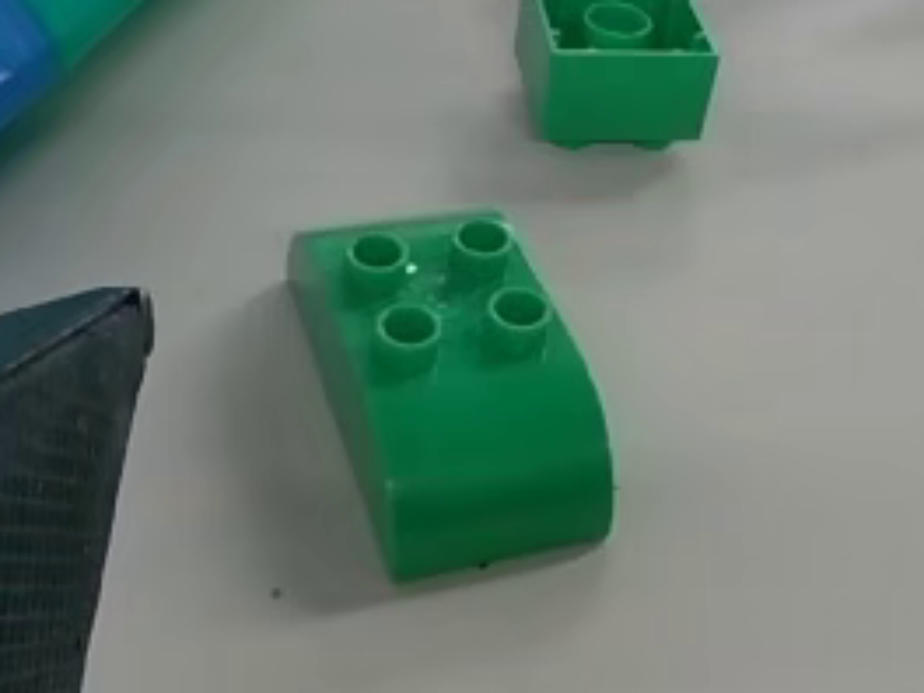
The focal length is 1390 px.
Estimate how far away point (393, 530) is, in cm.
16.4
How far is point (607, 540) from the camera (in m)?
0.18
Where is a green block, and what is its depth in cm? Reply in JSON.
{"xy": [456, 376], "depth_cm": 17.1}
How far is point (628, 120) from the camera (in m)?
0.24
